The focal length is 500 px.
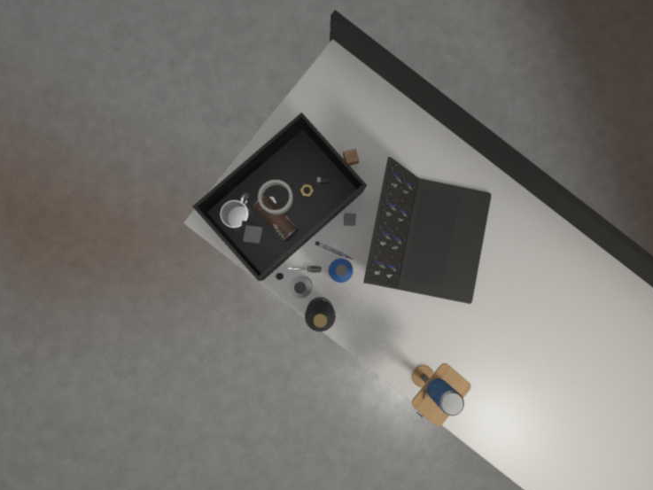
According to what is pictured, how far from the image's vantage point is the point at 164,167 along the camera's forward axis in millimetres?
2322

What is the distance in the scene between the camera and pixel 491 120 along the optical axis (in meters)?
2.356

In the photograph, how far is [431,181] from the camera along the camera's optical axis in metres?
1.421

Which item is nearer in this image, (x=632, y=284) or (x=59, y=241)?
(x=632, y=284)

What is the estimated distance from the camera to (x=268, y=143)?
1.311m

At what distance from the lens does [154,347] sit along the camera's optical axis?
227.6 cm

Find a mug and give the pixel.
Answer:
(237, 213)

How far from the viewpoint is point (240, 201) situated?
1.331 meters

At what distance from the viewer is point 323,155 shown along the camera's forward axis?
4.691 feet

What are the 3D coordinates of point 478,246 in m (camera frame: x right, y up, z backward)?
(0.433, -0.005, -1.412)

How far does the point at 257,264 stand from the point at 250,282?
0.909 meters

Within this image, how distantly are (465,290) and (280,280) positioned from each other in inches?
20.73

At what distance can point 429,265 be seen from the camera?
1406 mm

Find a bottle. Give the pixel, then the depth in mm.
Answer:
(340,270), 1281 mm

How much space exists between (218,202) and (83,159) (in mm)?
1247

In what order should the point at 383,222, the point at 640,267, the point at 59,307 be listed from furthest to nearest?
1. the point at 59,307
2. the point at 640,267
3. the point at 383,222

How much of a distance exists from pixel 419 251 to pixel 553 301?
415mm

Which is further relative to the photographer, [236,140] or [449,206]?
[236,140]

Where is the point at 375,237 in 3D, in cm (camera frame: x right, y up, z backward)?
(12.2, 1.8, -124.3)
